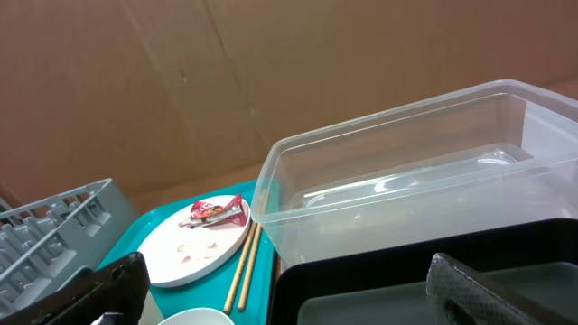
1. Hit the large white plate @ (172, 273) sideways toward the farthest side edge of the frame. Which way is that, right or left?
Right
2. Say the large white plate @ (172, 273) is blown leftward. Does it drift toward the middle or the edge of the image?
The edge
